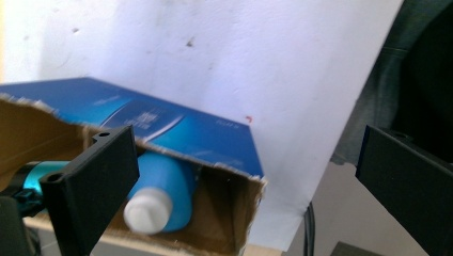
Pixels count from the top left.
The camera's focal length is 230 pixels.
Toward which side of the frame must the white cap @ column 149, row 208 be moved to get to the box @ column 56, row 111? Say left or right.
left
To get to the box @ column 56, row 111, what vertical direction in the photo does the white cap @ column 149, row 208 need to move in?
up
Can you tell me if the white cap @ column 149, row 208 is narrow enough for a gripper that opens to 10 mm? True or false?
false
